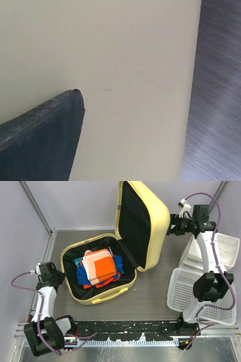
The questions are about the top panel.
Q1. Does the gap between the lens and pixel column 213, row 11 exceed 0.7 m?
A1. No

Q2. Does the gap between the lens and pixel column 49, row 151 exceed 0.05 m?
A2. Yes

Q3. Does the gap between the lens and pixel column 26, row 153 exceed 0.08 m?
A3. Yes

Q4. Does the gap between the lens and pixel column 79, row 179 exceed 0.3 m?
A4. No

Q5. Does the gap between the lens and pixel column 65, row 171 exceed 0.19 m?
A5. No

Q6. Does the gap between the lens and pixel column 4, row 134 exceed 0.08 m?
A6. Yes

